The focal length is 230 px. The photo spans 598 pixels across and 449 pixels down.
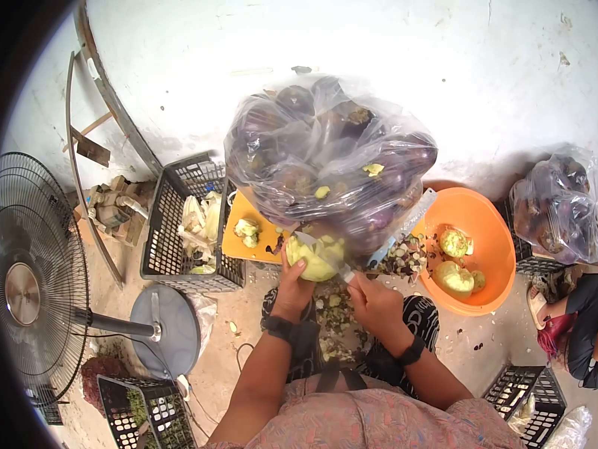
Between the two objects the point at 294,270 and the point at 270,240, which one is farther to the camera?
the point at 270,240

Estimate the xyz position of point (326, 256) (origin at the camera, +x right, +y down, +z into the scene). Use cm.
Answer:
(4.4, 5.2, 37.4)

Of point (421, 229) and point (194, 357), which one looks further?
point (194, 357)

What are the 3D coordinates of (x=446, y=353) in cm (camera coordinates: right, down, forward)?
(55.8, 51.1, 65.5)

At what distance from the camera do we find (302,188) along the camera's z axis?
16.67 inches

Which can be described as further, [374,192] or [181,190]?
[181,190]

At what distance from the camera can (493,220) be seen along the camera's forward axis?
70.1 centimetres

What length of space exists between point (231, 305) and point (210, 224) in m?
0.339

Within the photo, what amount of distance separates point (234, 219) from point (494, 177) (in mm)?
1105

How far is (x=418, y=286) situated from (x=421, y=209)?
37.1cm

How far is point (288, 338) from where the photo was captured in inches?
14.33

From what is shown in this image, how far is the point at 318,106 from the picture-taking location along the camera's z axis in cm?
45.2

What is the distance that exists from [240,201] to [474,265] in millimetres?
988

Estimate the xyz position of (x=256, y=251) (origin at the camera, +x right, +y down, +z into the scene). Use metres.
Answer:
(-0.118, 0.072, 0.628)

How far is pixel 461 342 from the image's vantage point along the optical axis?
26.35 inches

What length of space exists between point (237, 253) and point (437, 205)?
81.3 centimetres

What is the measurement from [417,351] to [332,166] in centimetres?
35.9

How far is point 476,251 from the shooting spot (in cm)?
79.4

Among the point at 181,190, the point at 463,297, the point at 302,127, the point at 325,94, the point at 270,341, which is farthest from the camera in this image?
the point at 181,190

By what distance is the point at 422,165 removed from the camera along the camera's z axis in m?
0.404

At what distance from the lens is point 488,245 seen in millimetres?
736

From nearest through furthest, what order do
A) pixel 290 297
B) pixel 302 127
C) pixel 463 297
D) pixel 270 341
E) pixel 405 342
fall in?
1. pixel 405 342
2. pixel 270 341
3. pixel 290 297
4. pixel 302 127
5. pixel 463 297

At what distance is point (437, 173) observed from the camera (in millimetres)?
862
